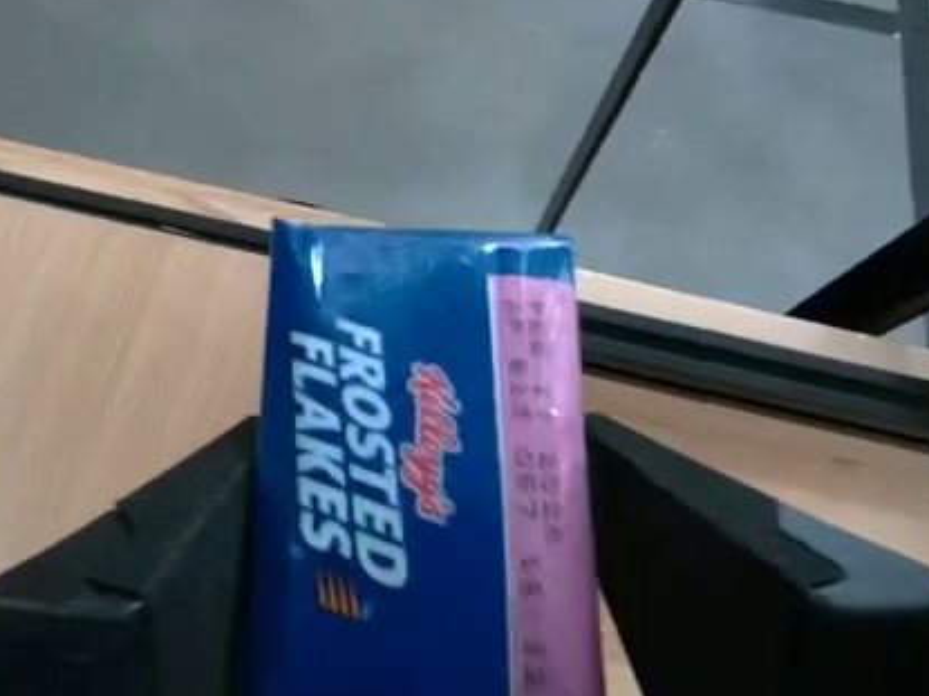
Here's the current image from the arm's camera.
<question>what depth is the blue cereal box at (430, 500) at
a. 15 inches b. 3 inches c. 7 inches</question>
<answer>b.</answer>
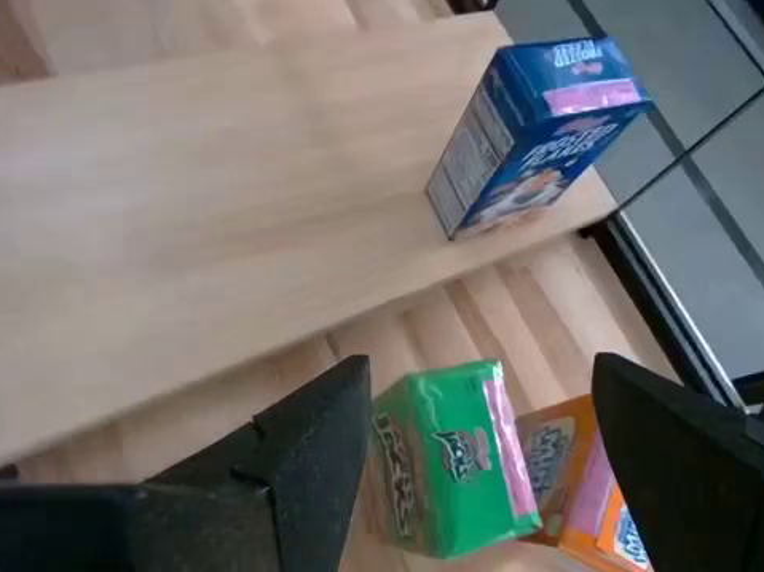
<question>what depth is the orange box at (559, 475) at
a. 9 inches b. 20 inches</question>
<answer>a.</answer>
